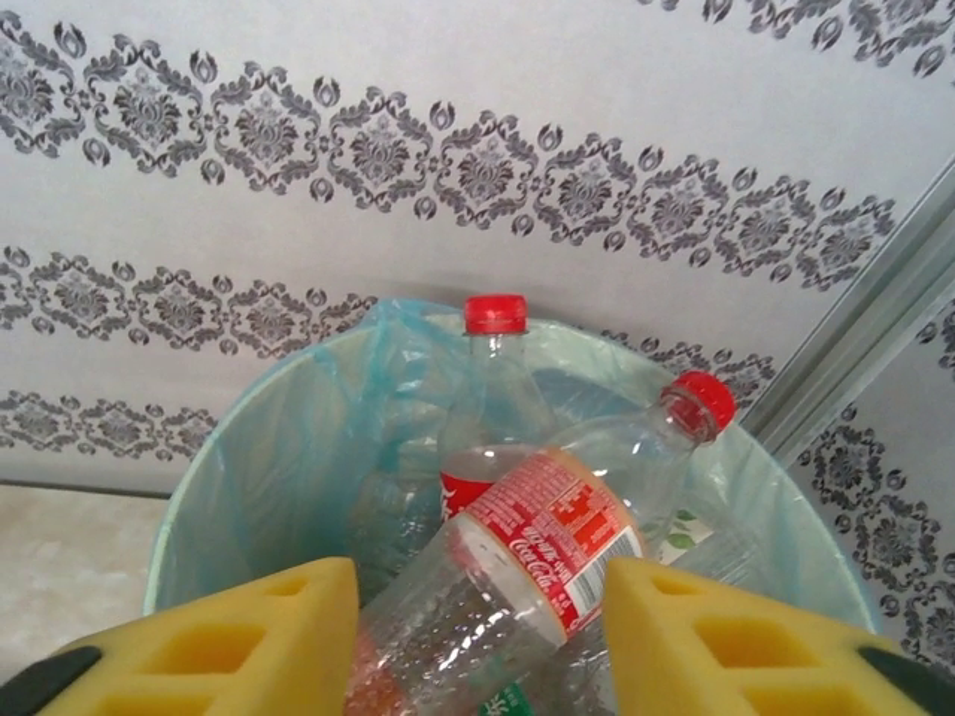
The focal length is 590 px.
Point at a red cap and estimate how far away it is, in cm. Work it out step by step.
Pixel: (499, 312)
Opposite edges: (464, 313), (525, 313)
Apparent size = 525 - 464 = 61 px
Actual size: about 2.9 cm
Distance = focal length * actual size / apparent size = 590 * 2.9 / 61 = 28.0 cm
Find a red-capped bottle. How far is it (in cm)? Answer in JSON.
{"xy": [502, 418], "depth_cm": 32.5}
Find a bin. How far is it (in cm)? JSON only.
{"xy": [260, 503], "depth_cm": 25.3}
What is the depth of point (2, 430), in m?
0.456
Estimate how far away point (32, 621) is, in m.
0.419
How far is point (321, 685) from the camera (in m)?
0.072
